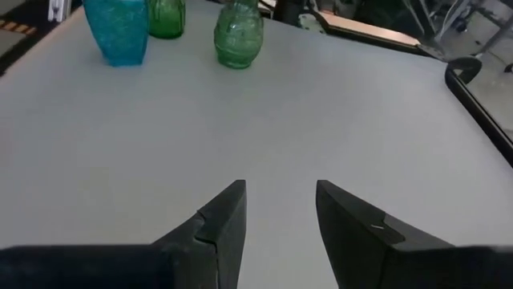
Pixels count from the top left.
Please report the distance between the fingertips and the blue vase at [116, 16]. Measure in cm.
Around 30.8 cm, I'd say.

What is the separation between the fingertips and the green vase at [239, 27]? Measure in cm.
Something like 31.5 cm.

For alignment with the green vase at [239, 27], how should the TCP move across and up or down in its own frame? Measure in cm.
Move 3.7 cm left and 8.4 cm up.

